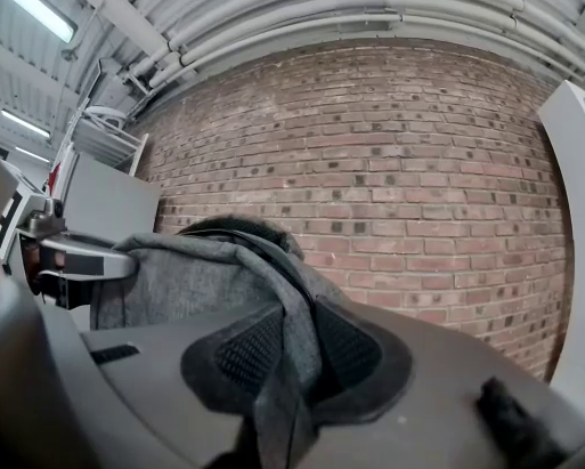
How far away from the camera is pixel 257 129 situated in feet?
2.539

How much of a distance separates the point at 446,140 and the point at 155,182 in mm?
1715

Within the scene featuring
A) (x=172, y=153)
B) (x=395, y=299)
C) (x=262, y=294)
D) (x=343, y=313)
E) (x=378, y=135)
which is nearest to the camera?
(x=343, y=313)

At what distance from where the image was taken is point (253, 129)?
781mm

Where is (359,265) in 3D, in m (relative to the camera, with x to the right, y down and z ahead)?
(0.228, 0.109, 0.566)

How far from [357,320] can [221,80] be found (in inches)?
63.85

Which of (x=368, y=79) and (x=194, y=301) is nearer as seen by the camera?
(x=194, y=301)

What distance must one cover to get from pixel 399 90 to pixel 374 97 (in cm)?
13.8

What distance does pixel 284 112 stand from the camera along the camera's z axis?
28.91 inches

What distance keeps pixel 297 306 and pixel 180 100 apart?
1908 mm

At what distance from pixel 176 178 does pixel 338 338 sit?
47.85 inches

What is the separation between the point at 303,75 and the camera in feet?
2.406

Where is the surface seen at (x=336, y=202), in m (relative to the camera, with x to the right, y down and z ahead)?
(0.164, -0.116, 0.611)

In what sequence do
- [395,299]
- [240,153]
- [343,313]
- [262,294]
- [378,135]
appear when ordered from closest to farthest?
1. [343,313]
2. [262,294]
3. [395,299]
4. [378,135]
5. [240,153]

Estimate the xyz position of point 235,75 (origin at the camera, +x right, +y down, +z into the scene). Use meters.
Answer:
(-0.441, -1.148, 0.931)

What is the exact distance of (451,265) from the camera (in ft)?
1.514

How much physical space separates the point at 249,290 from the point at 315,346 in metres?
0.059

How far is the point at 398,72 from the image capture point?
561mm

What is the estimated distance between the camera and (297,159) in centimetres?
68.2

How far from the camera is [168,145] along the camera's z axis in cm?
105.3

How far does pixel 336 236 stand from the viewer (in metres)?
0.601

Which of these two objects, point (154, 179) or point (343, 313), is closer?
point (343, 313)

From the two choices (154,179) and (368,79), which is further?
(154,179)
